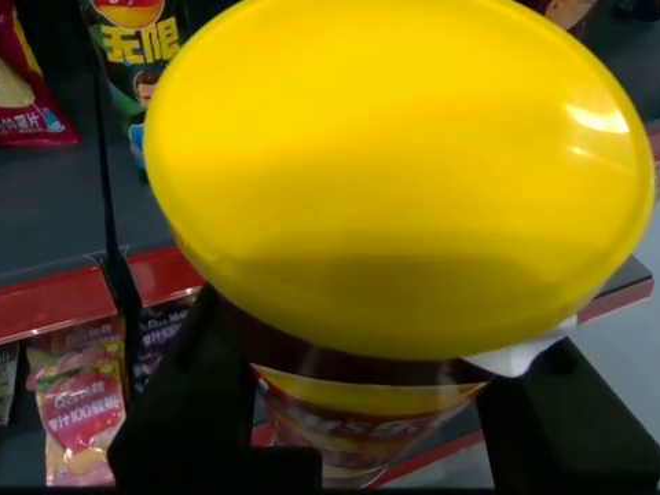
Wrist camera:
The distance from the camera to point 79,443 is 601 millimetres.
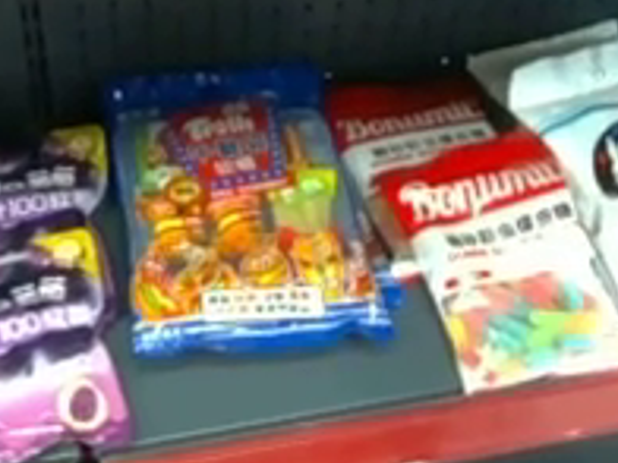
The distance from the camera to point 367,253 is 695 millimetres.
